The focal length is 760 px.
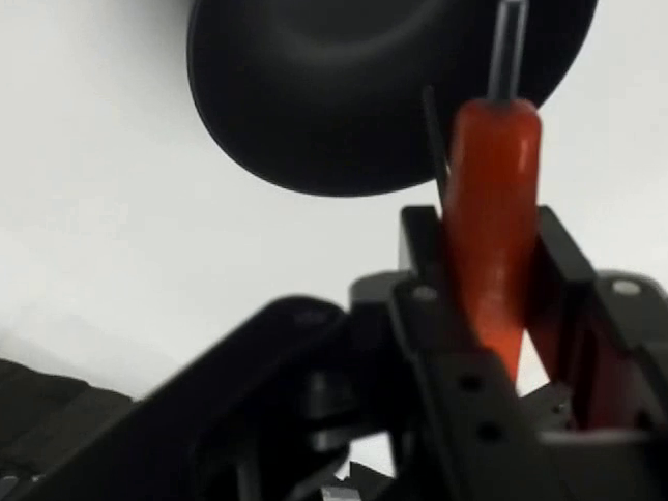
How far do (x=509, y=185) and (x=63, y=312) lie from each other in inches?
16.29

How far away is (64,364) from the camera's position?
0.536 meters

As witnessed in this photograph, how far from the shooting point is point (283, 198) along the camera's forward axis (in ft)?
1.580

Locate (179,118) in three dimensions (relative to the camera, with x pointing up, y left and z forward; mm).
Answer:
(73, 85, 422)

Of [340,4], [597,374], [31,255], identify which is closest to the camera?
[597,374]

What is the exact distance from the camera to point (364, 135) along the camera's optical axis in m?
0.392

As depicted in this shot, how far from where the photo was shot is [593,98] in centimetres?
48.9

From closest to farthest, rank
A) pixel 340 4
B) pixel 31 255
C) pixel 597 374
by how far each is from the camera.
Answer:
pixel 597 374 → pixel 340 4 → pixel 31 255

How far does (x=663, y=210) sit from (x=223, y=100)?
400mm

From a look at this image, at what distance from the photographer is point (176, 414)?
98 mm

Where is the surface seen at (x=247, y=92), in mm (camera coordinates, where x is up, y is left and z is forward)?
(75, 41, 361)

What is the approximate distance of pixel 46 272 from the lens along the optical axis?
1.555ft

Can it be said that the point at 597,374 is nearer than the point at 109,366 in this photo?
Yes

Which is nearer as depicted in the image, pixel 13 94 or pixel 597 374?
pixel 597 374

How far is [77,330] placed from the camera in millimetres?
515

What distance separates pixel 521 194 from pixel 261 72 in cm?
24.9

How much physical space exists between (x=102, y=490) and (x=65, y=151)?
1.187ft

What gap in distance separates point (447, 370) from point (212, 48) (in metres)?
0.263

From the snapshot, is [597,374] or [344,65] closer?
[597,374]

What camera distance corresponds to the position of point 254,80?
0.367 meters

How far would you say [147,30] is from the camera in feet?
1.250

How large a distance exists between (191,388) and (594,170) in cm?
48.6

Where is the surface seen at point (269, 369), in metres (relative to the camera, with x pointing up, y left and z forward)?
(-0.017, 0.009, 0.107)
